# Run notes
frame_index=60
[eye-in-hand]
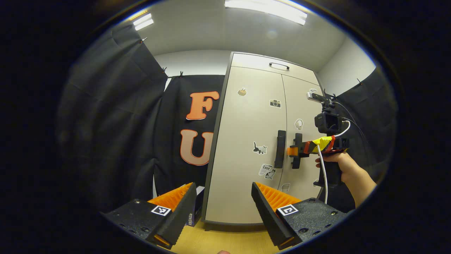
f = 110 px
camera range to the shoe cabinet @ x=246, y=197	0.342m
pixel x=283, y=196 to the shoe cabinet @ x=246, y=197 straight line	0.335m
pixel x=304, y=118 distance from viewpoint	0.402m
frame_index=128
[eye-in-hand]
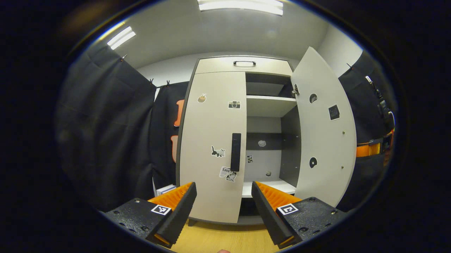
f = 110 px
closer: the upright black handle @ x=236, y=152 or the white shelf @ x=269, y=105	the upright black handle
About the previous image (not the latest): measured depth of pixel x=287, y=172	0.353m
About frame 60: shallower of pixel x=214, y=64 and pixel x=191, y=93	pixel x=191, y=93
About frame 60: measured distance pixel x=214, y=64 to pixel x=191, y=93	0.987m
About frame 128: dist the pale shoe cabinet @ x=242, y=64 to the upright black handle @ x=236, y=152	0.505m
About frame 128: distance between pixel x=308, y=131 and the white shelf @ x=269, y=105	0.237m
